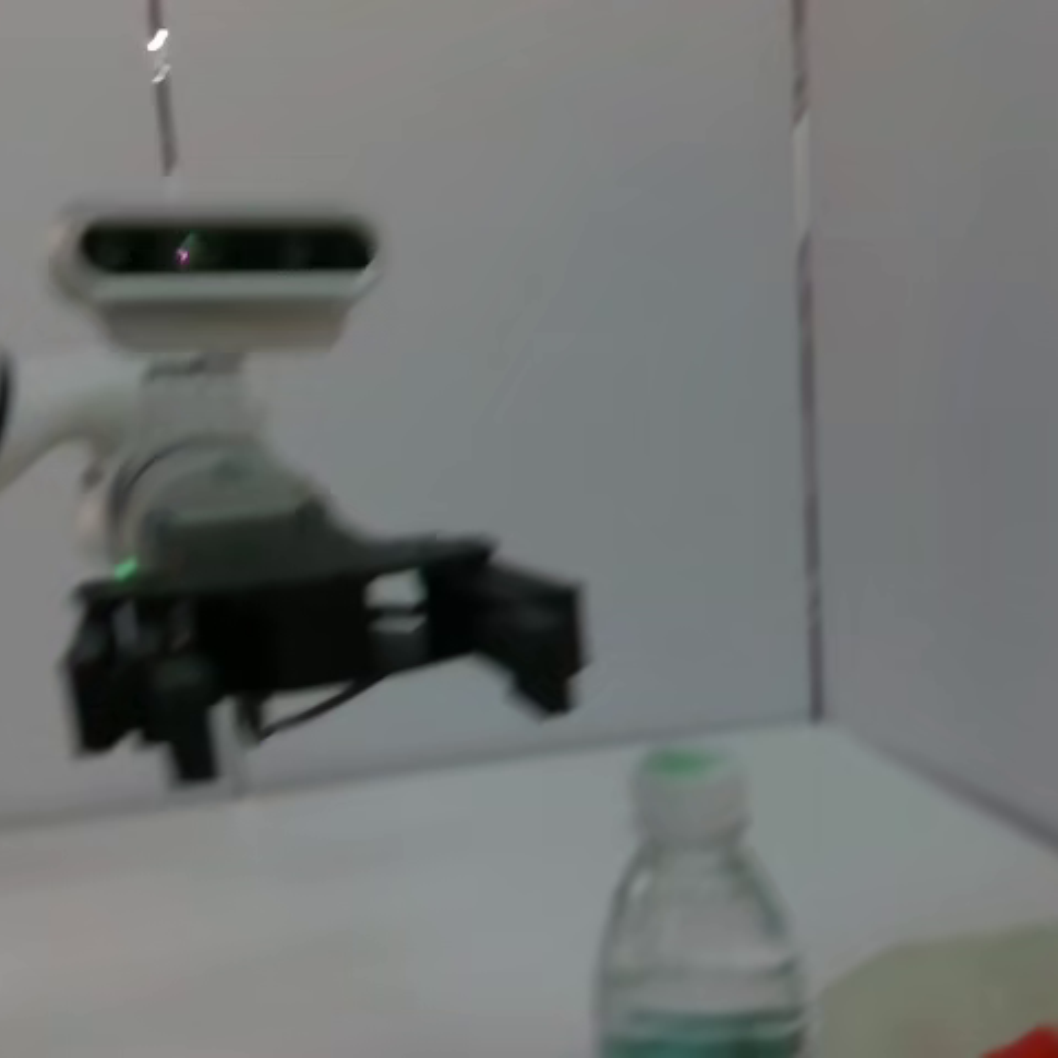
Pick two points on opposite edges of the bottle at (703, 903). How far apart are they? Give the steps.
True size ≈ 4.7 cm
Edge pixels: (613, 903), (781, 903)
Size in pixels = 781 - 613 = 168 px
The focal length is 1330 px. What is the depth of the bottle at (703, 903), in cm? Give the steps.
Distance from the camera = focal length · true size / size in pixels = 1330 · 4.7 / 168 = 37.2 cm
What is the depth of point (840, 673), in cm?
93.4
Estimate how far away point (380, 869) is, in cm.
71.5
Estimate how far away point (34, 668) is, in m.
0.785
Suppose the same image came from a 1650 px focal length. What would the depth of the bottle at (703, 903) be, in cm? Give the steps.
Distance from the camera = focal length · true size / size in pixels = 1650 · 4.7 / 168 = 46.2 cm
